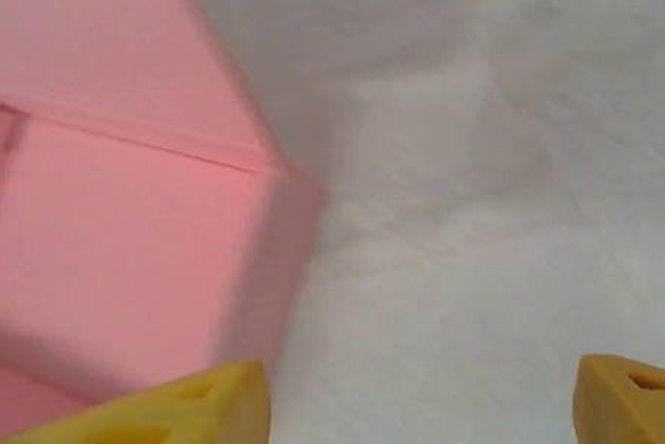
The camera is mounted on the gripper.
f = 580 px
> Looking down the gripper's axis, how far ahead of the tips is the paper box @ [132, 216]?
[1] 215 mm
[2] 44 mm
[3] 127 mm
[4] 75 mm
[3] 127 mm
> Measure the sideways offset of the paper box @ [132, 216] from the jaws.
[1] 112 mm right
[2] 112 mm left
[2] 112 mm left
